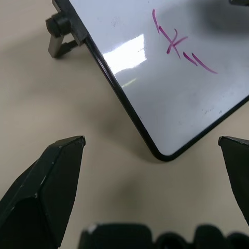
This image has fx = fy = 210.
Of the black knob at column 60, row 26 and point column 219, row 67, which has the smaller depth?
Should be the black knob at column 60, row 26.
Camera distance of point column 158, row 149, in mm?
147 millimeters from the camera.
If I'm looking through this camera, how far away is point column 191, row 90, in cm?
15.7 centimeters.
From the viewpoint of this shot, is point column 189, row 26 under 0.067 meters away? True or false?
False.
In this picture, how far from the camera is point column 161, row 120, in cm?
15.0 centimeters.
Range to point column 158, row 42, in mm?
Somewhere near 151 millimeters.
